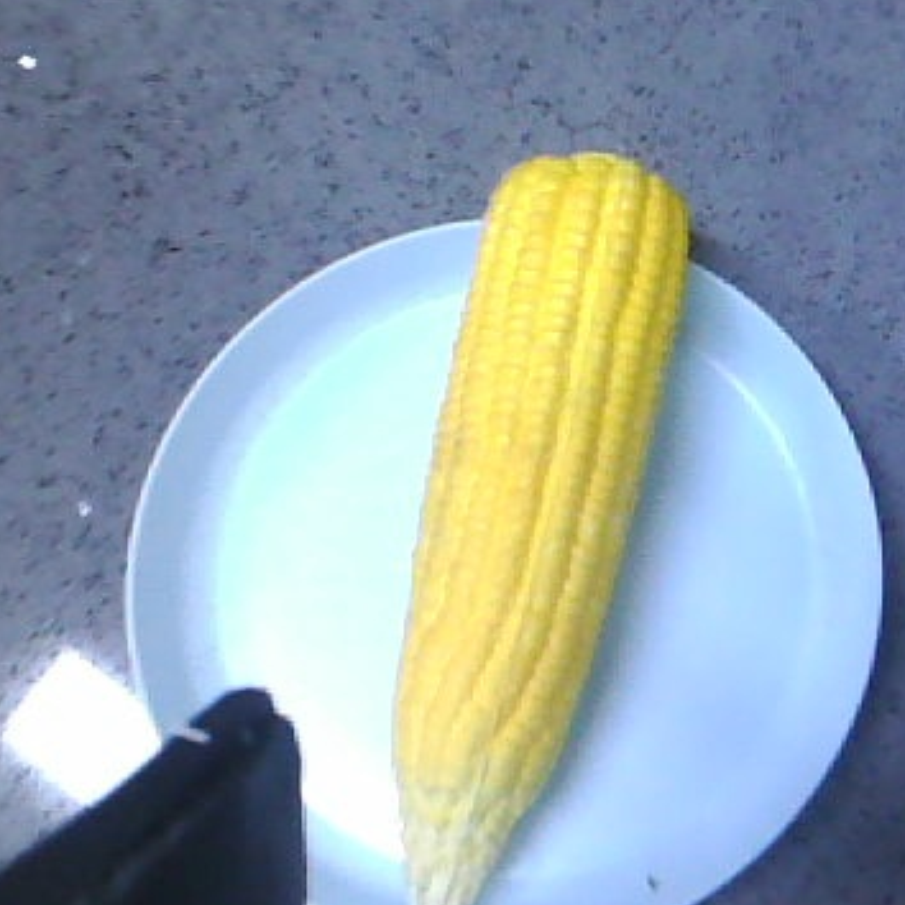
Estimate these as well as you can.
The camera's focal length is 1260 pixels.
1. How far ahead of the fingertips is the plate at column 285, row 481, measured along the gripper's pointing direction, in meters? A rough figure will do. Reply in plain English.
About 0.20 meters.
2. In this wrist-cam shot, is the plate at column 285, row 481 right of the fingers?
Nope
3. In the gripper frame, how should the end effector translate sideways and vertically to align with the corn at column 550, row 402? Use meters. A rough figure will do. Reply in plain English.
Move 0.02 meters left and 0.02 meters down.
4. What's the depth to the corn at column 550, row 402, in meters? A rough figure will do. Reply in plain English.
Depth: 0.28 meters.
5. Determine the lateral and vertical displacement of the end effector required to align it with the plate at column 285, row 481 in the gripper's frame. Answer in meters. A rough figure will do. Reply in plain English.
It's 0.09 meters left and 0.06 meters down.
